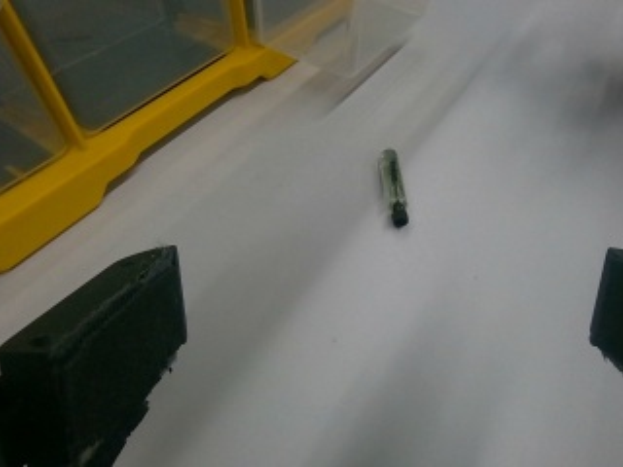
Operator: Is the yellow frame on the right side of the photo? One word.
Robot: No
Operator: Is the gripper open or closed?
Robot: It's open.
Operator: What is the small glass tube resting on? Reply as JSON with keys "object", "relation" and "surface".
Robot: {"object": "small glass tube", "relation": "on", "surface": "white surface"}
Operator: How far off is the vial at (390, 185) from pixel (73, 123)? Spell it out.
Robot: Fifteen centimetres
